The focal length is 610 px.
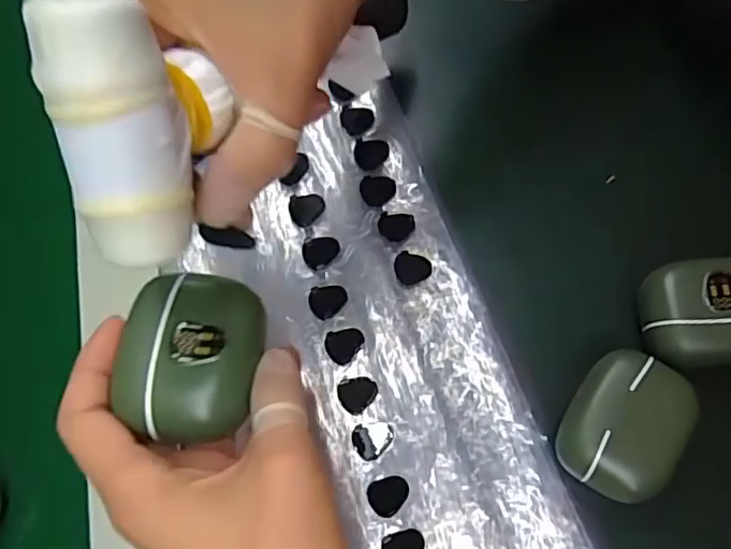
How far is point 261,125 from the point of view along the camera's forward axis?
17.2 cm

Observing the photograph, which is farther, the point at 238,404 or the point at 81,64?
the point at 238,404

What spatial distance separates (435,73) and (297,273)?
5.91 inches

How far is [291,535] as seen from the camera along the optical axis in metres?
0.163

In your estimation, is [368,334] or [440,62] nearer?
[368,334]

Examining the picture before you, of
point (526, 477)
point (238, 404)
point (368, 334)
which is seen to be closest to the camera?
point (238, 404)

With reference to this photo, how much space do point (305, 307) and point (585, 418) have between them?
13.4cm

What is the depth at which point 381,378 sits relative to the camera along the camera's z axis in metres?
0.276

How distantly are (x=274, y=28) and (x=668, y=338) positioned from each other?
19.8 centimetres

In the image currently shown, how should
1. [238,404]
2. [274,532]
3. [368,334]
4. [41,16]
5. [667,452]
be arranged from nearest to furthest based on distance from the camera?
[41,16] → [274,532] → [238,404] → [667,452] → [368,334]

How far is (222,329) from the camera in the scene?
210 mm

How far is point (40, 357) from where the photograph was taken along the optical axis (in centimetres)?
33.5

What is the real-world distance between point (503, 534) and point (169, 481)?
0.472ft

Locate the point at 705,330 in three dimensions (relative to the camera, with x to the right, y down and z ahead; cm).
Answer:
(14.3, 2.3, 24.9)

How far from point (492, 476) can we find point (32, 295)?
0.256 m

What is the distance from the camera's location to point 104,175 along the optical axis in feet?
0.476

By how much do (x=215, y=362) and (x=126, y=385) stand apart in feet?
0.102

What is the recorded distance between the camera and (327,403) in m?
0.273

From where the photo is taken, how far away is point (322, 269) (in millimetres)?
296

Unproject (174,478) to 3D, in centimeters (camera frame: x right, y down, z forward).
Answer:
(-5.5, 5.9, 17.7)

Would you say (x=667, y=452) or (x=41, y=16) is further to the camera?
(x=667, y=452)

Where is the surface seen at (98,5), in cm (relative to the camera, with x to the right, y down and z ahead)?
(-5.5, -5.5, 13.4)

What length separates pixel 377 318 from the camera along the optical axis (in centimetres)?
28.7
